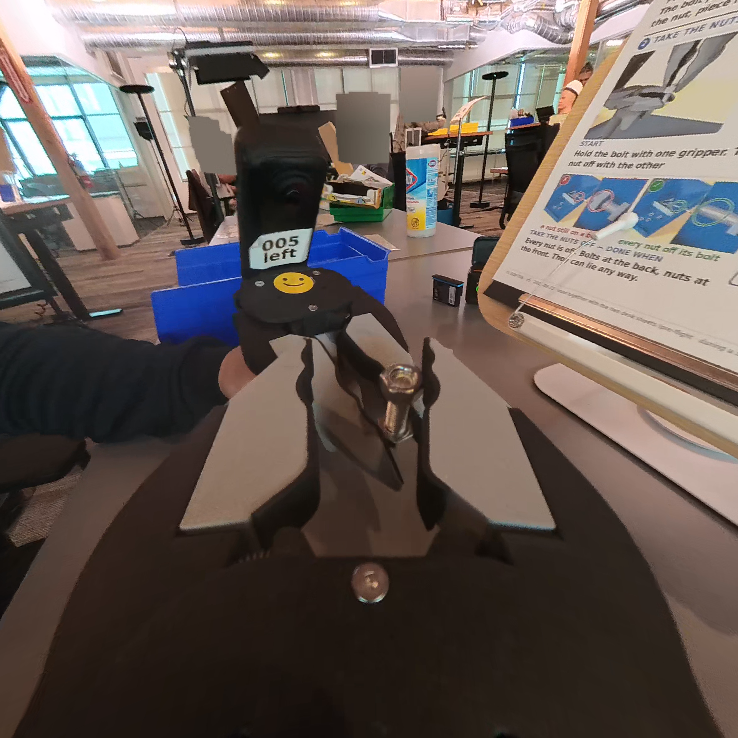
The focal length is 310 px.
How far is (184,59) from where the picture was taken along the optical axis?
1243 millimetres

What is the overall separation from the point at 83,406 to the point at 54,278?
3.036 m

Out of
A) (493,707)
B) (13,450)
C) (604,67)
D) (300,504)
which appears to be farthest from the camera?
(13,450)

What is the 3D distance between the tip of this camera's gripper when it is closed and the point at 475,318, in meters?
0.343

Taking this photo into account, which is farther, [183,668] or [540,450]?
[540,450]

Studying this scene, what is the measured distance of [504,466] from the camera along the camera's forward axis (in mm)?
75

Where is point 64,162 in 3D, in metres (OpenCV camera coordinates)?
(-3.603, -2.442, 3.667)

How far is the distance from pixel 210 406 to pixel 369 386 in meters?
0.166

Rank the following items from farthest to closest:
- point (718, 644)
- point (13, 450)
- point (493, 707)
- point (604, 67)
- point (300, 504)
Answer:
1. point (13, 450)
2. point (604, 67)
3. point (718, 644)
4. point (300, 504)
5. point (493, 707)

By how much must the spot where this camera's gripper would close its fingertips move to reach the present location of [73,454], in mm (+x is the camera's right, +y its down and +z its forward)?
(-349, 115, 214)

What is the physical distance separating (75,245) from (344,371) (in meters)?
6.420

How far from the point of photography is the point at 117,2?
3.873 metres

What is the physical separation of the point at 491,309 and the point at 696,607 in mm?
222

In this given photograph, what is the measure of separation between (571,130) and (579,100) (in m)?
0.023

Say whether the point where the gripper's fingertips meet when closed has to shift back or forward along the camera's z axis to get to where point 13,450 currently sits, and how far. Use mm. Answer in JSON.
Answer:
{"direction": "forward", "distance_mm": 206}

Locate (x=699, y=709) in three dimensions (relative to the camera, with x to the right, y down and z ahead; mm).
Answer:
(44, 45, 41)

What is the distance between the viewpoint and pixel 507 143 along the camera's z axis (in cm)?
223.5

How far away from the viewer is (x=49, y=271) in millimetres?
2275

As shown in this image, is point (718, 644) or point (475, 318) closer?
point (718, 644)

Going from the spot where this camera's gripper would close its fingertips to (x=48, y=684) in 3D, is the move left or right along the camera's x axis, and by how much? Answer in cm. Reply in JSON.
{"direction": "left", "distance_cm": 4.4}

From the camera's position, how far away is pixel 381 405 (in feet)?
0.609

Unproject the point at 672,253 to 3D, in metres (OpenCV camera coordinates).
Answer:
(0.180, -0.069, 0.184)

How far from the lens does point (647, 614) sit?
0.163ft

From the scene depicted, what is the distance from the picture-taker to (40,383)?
25.5 centimetres

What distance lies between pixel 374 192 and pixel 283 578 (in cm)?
113.5

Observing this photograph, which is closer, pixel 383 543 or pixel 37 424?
pixel 383 543

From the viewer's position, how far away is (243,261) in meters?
0.199
